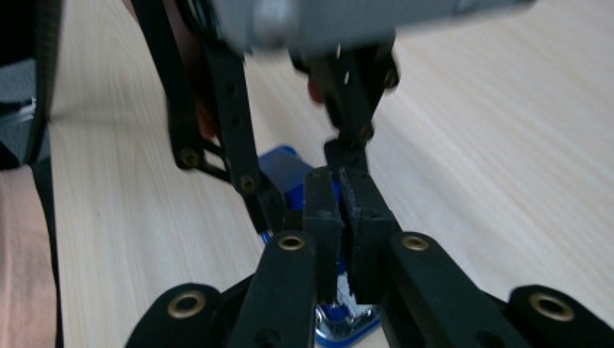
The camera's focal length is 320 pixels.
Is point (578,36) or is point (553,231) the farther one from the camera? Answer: point (578,36)
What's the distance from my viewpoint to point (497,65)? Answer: 27.8 cm
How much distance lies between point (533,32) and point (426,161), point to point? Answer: 19.0 cm
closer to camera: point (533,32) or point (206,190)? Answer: point (206,190)
